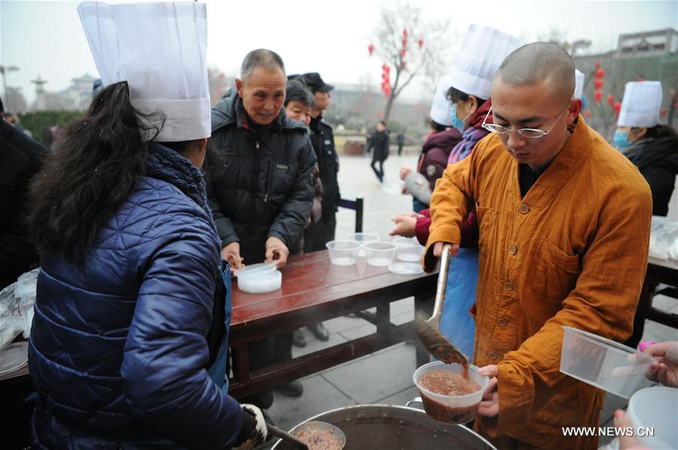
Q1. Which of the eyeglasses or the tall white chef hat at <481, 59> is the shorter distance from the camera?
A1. The eyeglasses

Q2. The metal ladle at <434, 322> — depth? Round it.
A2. 0.99 meters

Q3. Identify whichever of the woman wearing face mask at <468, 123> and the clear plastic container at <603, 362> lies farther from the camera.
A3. The woman wearing face mask

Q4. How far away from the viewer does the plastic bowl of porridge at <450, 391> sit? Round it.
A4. 0.91 meters

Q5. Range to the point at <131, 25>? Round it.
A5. 0.85 meters

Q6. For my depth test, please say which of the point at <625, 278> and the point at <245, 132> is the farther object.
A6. The point at <245, 132>

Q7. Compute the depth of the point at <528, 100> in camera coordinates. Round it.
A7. 0.90 meters

